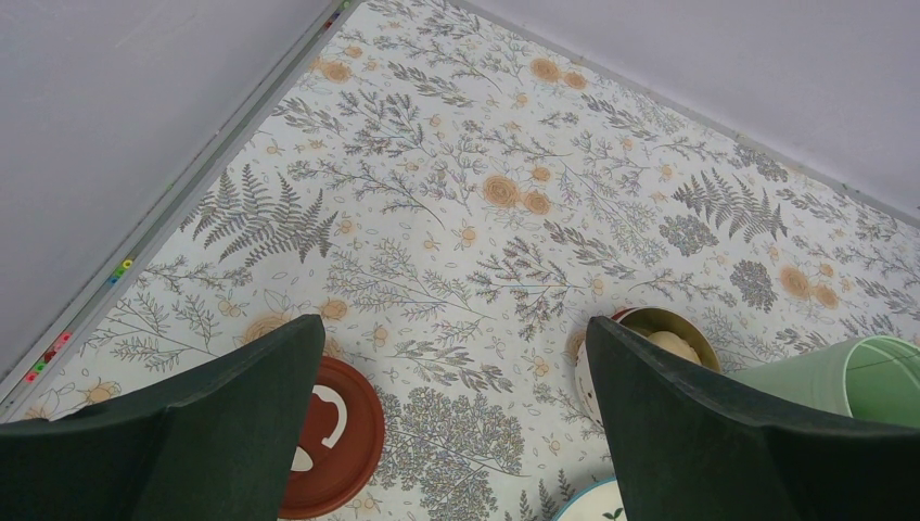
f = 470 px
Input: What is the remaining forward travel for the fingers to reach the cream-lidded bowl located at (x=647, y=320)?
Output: 14.5 cm ahead.
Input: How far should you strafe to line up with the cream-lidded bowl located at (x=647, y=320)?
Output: For the cream-lidded bowl located at (x=647, y=320): 16.5 cm to the right.
